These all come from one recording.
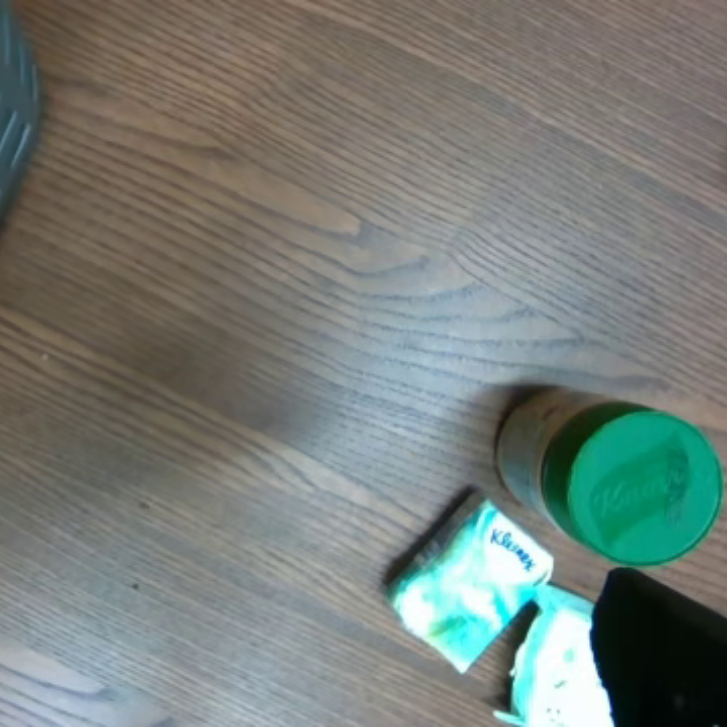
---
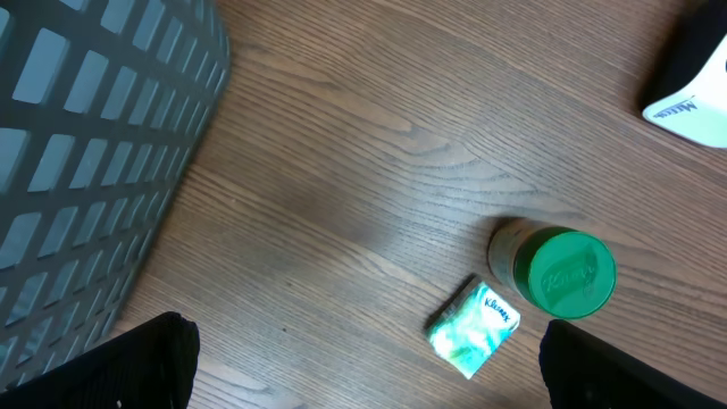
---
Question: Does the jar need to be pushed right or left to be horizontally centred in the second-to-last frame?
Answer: left

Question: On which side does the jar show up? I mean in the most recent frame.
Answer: right

